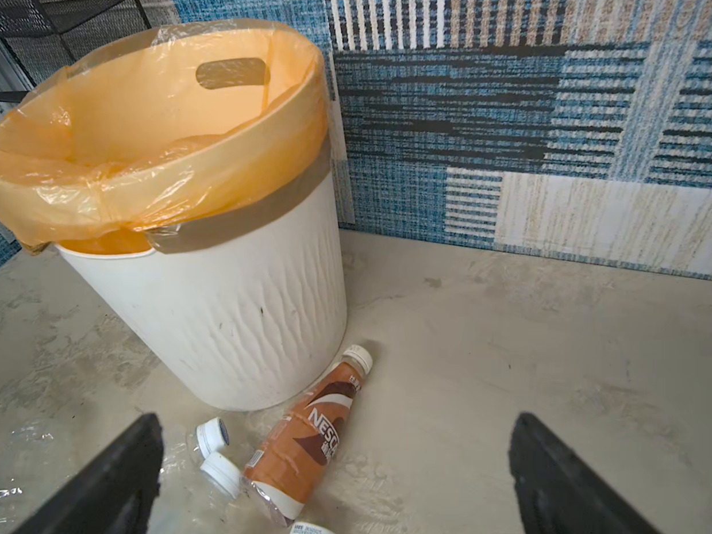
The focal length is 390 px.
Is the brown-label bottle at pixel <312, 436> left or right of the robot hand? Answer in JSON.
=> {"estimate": "left"}
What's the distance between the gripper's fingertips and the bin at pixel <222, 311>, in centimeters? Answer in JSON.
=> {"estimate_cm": 22.7}
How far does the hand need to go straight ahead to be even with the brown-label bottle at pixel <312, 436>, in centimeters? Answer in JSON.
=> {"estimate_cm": 16.1}
